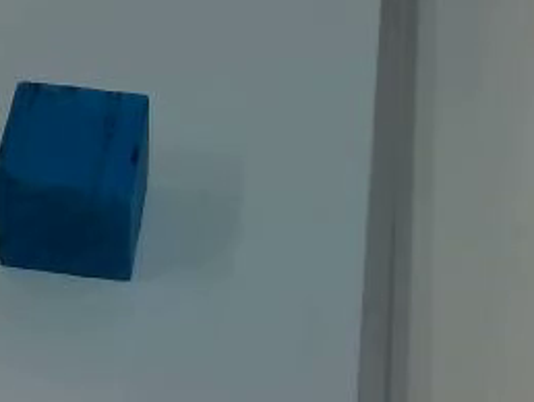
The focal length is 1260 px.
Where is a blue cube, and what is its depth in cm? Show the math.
Location: (71, 166)
Edges: (58, 273), (80, 88)
Size in the image = √((80 - 58)² + (273 - 88)²) = 186 px
Physical size ≈ 6.9 cm
Depth = focal length · physical size / size in the image = 1260 · 6.9 / 186 = 46.7 cm
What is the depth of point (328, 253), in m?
0.479
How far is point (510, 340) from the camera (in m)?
0.460
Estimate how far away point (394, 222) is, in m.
0.489
